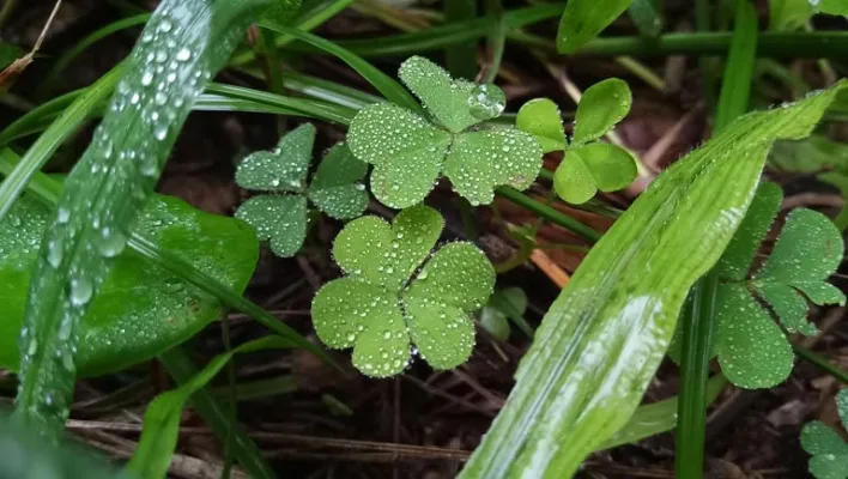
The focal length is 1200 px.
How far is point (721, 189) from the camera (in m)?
0.125
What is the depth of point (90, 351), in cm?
12.7
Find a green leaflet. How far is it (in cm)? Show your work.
Position in the image: (441, 140)
Edges: (350, 131), (539, 150)
Size in the image = sqrt((539 - 350)**2 + (150 - 131)**2) = 190 px
True size ~ 2.2 cm
Depth = focal length * true size / size in the image = 1200 * 2.2 / 190 = 13.9 cm
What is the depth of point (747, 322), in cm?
13.6
